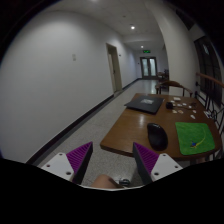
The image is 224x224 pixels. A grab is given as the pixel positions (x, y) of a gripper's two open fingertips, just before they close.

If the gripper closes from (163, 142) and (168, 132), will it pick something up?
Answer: No

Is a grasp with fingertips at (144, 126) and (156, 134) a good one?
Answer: No

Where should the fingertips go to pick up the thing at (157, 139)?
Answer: [[146, 136], [166, 130]]

